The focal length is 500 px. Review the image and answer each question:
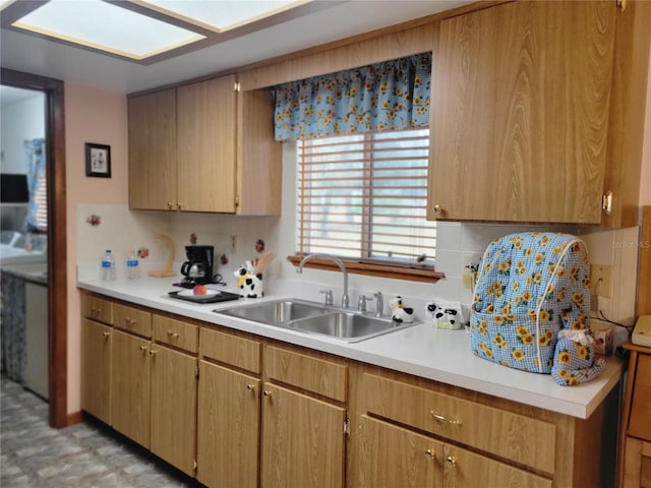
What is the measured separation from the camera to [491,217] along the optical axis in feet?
5.73

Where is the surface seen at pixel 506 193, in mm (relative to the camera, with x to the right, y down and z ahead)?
(613, -171, 1704)

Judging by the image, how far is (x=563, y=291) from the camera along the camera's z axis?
1440 mm

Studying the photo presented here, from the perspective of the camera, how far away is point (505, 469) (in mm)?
1422

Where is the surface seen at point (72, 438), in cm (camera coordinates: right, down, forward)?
(-150, 116, 298)

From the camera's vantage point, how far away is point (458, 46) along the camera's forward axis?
1800 millimetres

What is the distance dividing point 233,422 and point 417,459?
93 centimetres

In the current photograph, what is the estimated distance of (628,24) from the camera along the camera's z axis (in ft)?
4.98

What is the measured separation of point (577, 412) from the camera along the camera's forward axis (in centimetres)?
127

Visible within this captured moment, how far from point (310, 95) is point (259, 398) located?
1.52m

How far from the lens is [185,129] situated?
9.72 feet

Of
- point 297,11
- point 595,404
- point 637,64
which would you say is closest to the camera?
point 595,404

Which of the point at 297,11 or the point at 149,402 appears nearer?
the point at 297,11

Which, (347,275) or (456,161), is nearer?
(456,161)

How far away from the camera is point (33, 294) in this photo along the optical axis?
357 centimetres

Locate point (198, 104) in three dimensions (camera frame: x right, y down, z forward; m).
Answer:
(-0.73, -0.80, 2.88)

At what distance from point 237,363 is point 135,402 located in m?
0.95

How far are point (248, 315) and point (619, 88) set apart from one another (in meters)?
1.81

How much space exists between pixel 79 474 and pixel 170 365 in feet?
2.47

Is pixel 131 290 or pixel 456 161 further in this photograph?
pixel 131 290

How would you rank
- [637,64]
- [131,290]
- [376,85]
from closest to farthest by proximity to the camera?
[637,64], [376,85], [131,290]

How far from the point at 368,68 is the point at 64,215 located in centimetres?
204

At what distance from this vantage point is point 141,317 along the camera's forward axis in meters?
2.68
